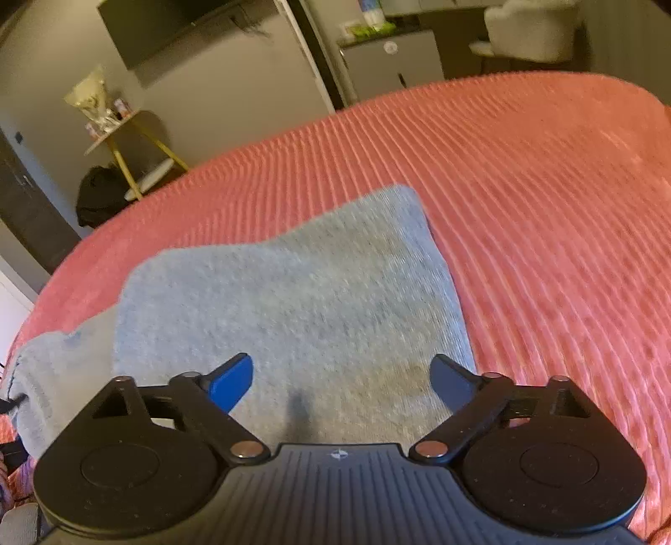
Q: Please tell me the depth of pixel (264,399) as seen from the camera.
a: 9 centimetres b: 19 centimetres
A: b: 19 centimetres
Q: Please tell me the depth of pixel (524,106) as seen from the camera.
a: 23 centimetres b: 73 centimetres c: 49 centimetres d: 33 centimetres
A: d: 33 centimetres
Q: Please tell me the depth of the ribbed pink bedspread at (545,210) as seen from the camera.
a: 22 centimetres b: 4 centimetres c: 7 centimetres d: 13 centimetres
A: a: 22 centimetres
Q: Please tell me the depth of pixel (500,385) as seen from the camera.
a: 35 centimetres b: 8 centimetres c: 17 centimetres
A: b: 8 centimetres
